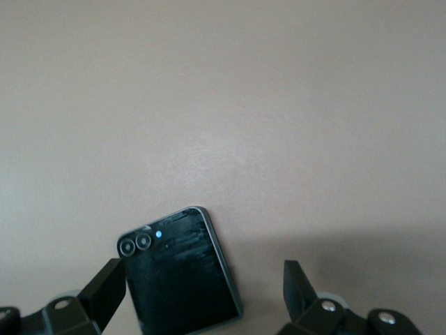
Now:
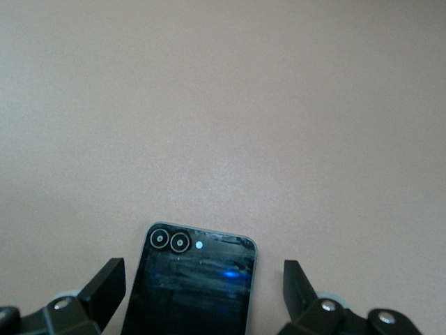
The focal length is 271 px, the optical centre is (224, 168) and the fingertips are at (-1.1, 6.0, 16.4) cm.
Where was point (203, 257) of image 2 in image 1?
[166, 241]
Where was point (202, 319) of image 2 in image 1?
[190, 286]
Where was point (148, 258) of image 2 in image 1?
[128, 266]
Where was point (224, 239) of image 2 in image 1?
[174, 219]
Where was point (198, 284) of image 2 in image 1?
[174, 261]
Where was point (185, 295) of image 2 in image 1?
[168, 275]
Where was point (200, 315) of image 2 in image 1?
[186, 283]
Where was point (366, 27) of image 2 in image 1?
out of view
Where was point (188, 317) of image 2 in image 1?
[180, 291]
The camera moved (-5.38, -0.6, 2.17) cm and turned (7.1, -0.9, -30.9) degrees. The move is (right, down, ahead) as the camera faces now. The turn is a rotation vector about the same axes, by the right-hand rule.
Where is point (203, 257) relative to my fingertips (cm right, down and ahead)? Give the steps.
In image 1: (166, 241)
Lens distortion: small
Without the rotation = (166, 241) rotated by (-7.1, 0.9, 30.9) degrees = (129, 235)
Parallax in x = 129 − 203 = -74 px
Pixels from centre = 129 − 224 = -95 px
Depth = (focal length × move right − pixels from centre × move ahead) ÷ parallax = (271 × (-5.38) − (-95) × 2.17) ÷ (-74) = (-1457.98 − (-206.15)) ÷ (-74) = -1251.83 ÷ (-74) = 16.9 cm
Right of the camera = (x − centre x) × depth ÷ focal length = (203 − 224) × 16.9 ÷ 271 = -1.3 cm
Down from the camera = (y − centre y) × depth ÷ focal length = (257 − 168) × 16.9 ÷ 271 = 5.6 cm
From the fingertips = (right, down, depth) − fingertips = (-1.3, 5.6, 16.9) − (-1.1, 6.0, 16.4) = (-0.2, -0.4, 0.5) cm
Would closing now pinch that exact spot? maybe
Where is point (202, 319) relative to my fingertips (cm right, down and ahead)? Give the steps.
In image 1: (190, 286)
Lens distortion: small
Without the rotation = (190, 286) rotated by (-7.1, 0.9, 30.9) degrees = (124, 290)
Parallax in x = 124 − 202 = -78 px
Pixels from centre = 124 − 224 = -100 px
Depth = (focal length × move right − pixels from centre × move ahead) ÷ parallax = (271 × (-5.38) − (-100) × 2.17) ÷ (-78) = (-1457.98 − (-217)) ÷ (-78) = -1240.98 ÷ (-78) = 15.9 cm
Right of the camera = (x − centre x) × depth ÷ focal length = (202 − 224) × 15.9 ÷ 271 = -1.3 cm
Down from the camera = (y − centre y) × depth ÷ focal length = (319 − 168) × 15.9 ÷ 271 = 8.9 cm
From the fingertips = (right, down, depth) − fingertips = (-1.3, 8.9, 15.9) − (-1.1, 6.0, 16.4) = (-0.2, 2.9, -0.5) cm
Would closing now pinch that exact spot? no
